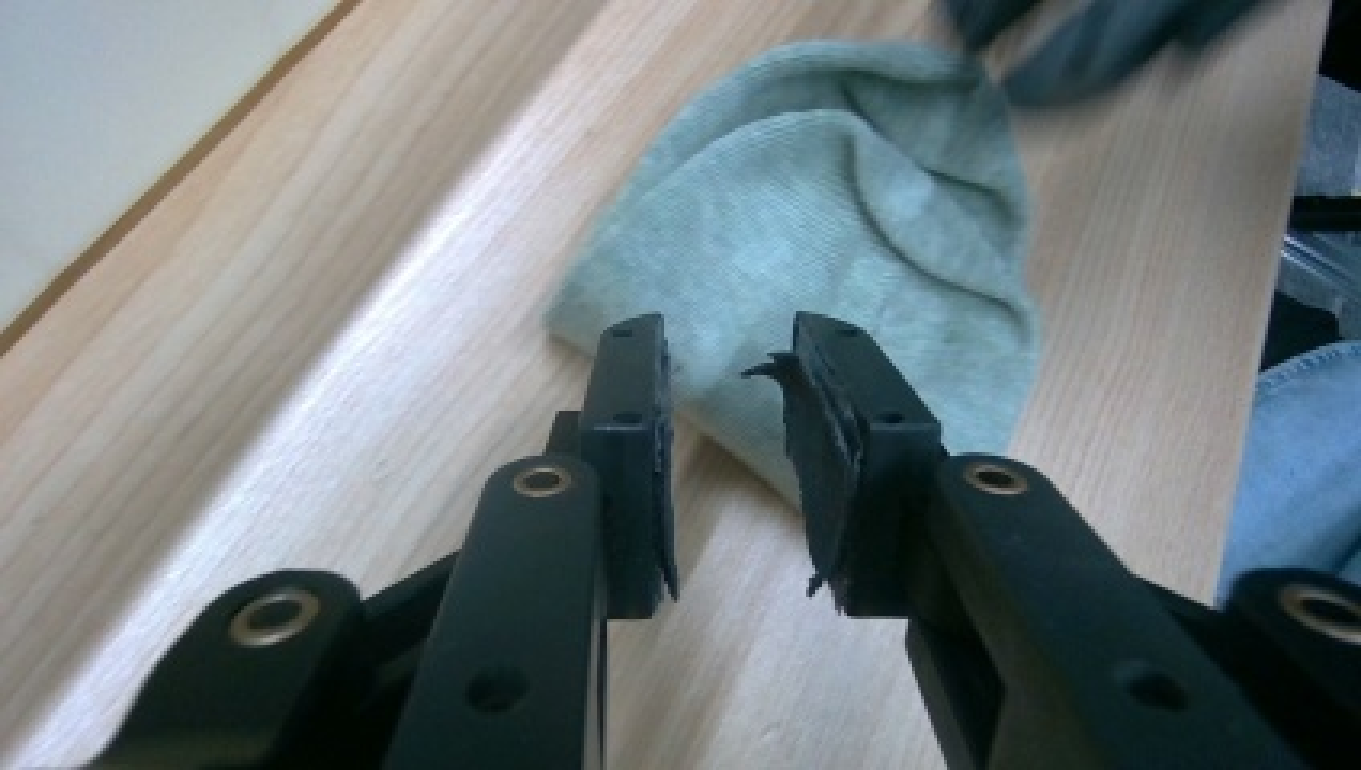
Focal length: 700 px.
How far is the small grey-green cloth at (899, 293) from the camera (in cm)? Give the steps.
True size ≈ 8.6 cm
Endpoints: (667, 129), (1028, 385)
Apparent size = √((1028 - 667)² + (385 - 129)²) = 443 px
Distance from the camera = focal length · true size / apparent size = 700 · 8.6 / 443 = 13.6 cm
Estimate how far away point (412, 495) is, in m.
0.120
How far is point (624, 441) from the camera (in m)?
0.073
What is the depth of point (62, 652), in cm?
10.4
